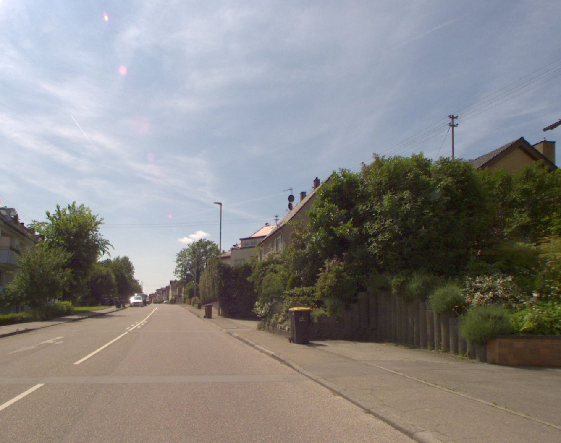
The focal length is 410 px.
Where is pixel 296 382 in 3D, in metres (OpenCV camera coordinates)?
(0.28, 2.84, 7.18)

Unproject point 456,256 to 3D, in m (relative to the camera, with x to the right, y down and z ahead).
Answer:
(5.43, 1.23, 14.56)

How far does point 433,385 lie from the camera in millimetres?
6678

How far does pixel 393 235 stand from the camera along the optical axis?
13329mm

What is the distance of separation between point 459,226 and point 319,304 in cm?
505

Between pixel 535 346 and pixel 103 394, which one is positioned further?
pixel 535 346

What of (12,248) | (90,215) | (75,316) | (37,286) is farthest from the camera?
(90,215)

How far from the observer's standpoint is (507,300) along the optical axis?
1105 cm

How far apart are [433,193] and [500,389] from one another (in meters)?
7.62

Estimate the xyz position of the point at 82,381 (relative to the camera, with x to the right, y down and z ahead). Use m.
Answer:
(-3.62, 2.84, 6.58)

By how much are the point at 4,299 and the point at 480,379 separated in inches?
1039

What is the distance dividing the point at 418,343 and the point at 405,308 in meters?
1.11

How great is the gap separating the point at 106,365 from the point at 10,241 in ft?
91.0

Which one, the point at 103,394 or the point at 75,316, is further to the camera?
the point at 75,316

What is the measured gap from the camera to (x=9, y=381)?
20.7 ft

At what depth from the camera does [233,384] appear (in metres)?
6.78

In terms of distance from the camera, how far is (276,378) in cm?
742

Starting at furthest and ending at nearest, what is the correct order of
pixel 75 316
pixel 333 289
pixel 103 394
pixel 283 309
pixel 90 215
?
pixel 90 215
pixel 75 316
pixel 283 309
pixel 333 289
pixel 103 394

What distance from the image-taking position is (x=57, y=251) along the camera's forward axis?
2495 cm

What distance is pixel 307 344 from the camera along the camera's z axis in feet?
39.3

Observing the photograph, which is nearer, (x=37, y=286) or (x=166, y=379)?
(x=166, y=379)

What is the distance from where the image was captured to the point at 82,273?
30.9 metres

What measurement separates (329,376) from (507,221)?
15459 millimetres
